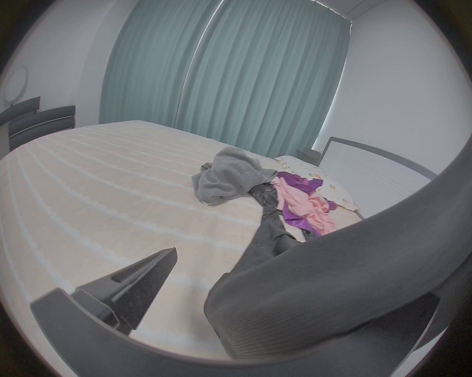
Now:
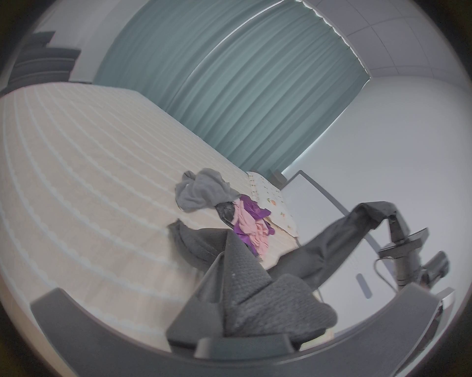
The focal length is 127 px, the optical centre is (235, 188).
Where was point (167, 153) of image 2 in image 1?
[179, 154]
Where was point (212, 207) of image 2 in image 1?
[247, 195]
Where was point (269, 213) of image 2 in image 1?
[321, 183]
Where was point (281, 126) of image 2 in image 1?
[292, 100]
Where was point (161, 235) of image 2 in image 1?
[175, 240]
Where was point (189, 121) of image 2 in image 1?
[199, 131]
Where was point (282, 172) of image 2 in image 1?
[312, 147]
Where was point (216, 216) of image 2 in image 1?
[255, 204]
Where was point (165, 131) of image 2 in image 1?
[175, 140]
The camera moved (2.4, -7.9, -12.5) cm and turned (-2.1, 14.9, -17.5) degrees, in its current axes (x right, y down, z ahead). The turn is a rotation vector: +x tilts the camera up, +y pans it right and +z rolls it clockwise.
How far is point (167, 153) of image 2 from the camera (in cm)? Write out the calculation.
In image 1: (179, 154)
Lens distortion: too large to triangulate
Estimated depth ~ 56.5 cm
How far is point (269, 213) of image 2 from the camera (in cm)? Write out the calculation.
In image 1: (321, 183)
Lens distortion: too large to triangulate
Estimated depth ~ 56.2 cm
